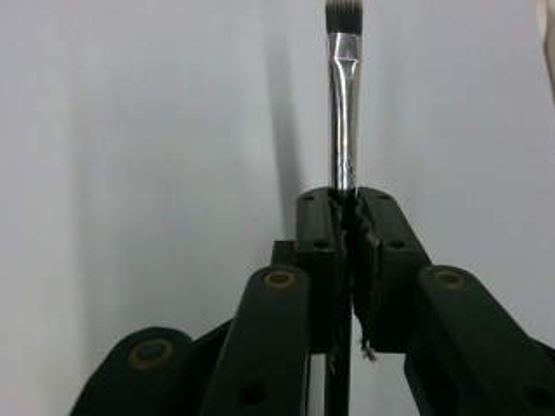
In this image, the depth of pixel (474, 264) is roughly 5.9 inches.
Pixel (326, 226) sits 3.4 inches from the camera.
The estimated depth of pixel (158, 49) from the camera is 6.7 inches.
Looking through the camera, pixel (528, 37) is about 6.1 inches away.
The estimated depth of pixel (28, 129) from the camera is 6.7 inches.
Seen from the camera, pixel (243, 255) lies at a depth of 6.2 inches.
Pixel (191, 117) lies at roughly 6.5 inches from the camera.
